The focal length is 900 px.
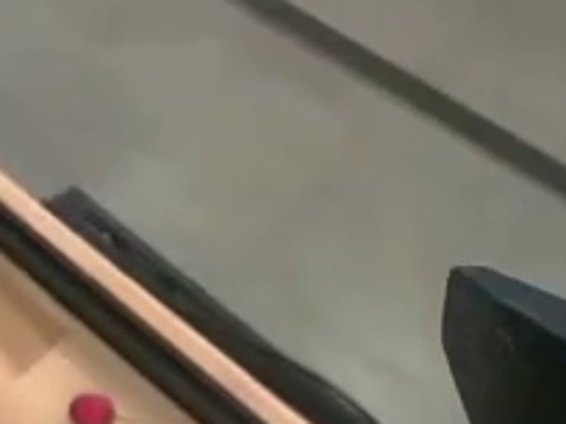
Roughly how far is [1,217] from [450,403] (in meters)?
1.093

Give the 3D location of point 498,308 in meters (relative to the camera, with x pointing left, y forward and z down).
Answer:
(-0.023, 0.105, 0.010)

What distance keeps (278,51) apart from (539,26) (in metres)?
0.593

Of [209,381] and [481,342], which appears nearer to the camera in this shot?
[481,342]

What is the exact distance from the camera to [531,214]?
69.74 inches

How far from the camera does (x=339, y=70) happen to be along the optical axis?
6.260 feet

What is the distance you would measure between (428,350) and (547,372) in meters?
1.491

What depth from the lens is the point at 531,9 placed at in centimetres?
211.9

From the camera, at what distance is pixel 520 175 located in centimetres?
182.2

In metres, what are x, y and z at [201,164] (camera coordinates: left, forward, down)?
(0.156, 1.699, -0.089)

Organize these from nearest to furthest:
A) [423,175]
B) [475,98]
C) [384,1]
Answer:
[423,175]
[475,98]
[384,1]

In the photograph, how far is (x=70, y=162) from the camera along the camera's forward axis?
5.385ft

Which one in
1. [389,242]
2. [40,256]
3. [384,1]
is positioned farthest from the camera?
[384,1]

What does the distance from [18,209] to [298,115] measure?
4.239 feet

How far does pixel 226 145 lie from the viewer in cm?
173.8

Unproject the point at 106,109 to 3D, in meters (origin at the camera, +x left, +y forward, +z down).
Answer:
(0.344, 1.735, -0.200)

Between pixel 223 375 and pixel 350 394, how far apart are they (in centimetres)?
98.9

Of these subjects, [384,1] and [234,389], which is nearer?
[234,389]

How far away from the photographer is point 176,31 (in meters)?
1.894

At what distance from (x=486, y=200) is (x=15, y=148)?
87.8 centimetres

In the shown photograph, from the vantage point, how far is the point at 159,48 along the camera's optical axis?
1858 mm

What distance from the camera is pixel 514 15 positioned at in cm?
209.7
